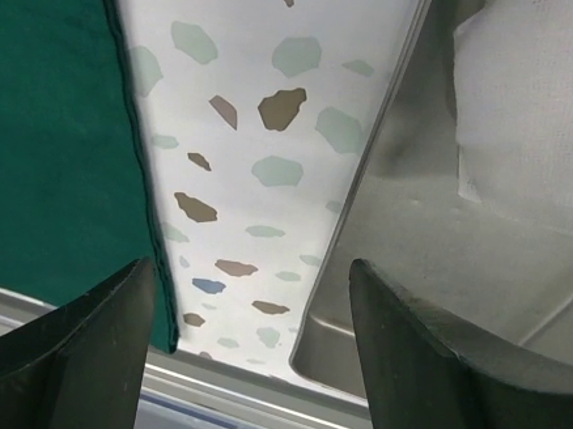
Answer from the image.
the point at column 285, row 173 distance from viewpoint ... 183 millimeters.
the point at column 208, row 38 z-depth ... 151 millimeters.
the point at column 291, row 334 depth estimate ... 266 millimeters.
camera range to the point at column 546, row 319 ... 197 millimeters.
